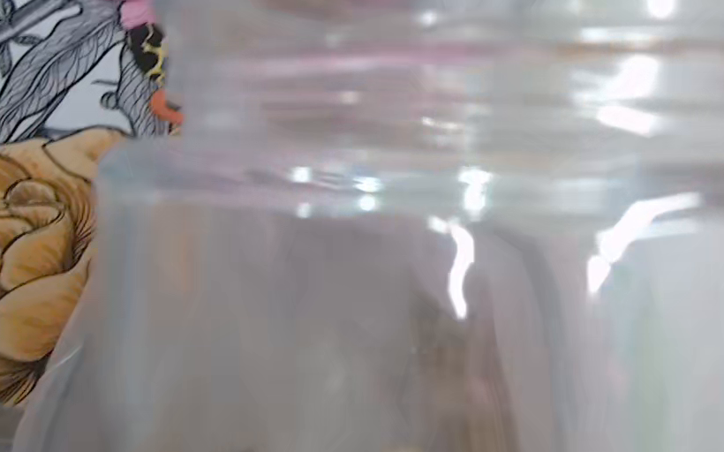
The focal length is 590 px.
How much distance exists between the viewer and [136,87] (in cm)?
44.6

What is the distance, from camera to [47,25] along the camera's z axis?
0.398 meters

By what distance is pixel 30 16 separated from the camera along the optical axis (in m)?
0.391

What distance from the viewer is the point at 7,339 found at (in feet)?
1.783

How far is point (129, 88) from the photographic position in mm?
446
